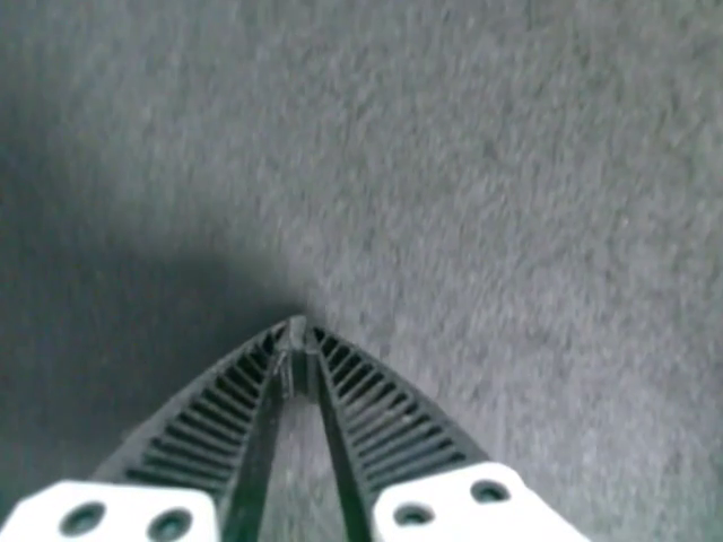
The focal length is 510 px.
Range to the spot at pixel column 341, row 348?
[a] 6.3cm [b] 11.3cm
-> [b] 11.3cm
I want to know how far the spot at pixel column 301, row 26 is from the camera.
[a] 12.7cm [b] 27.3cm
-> [a] 12.7cm
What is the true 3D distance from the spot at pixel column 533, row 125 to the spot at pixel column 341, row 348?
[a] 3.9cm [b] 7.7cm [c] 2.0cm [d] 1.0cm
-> [b] 7.7cm
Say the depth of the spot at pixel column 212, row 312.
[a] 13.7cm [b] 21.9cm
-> [a] 13.7cm
